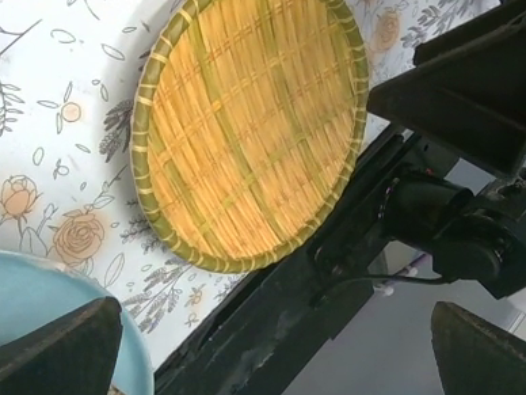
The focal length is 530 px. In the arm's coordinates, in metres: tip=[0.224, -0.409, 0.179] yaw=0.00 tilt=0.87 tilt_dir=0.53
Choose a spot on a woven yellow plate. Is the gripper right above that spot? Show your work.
Woven yellow plate: pixel (250, 113)
Where the gripper would land: (37, 173)
Offset right in the picture ≈ 0.124 m
Offset up in the picture ≈ 0.009 m
Picture right, in the arm's axes = (cos(yaw), sin(yaw)) = (cos(0.00), sin(0.00)) = (1.000, 0.000)
Picture up, in the arm's axes = (-sin(yaw), cos(yaw)) = (0.000, 1.000)
Move = offset right × picture right + offset up × picture up = 0.124 × (1.000, 0.000) + 0.009 × (0.000, 1.000) = (0.124, 0.009) m
New position = tip + move = (0.224, -0.409) + (0.124, 0.009) = (0.348, -0.400) m
Length of the move = √(0.124² + 0.009²) = 0.124 m
Lined up (within 0.02 m)? 0.124 ≥ 0.02, so no
